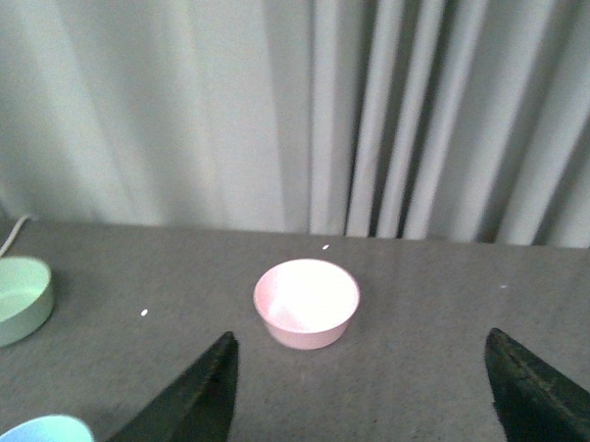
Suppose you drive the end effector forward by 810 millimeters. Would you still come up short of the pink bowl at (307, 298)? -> no
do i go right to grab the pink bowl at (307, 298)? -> no
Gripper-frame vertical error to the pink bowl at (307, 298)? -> down 247 millimeters
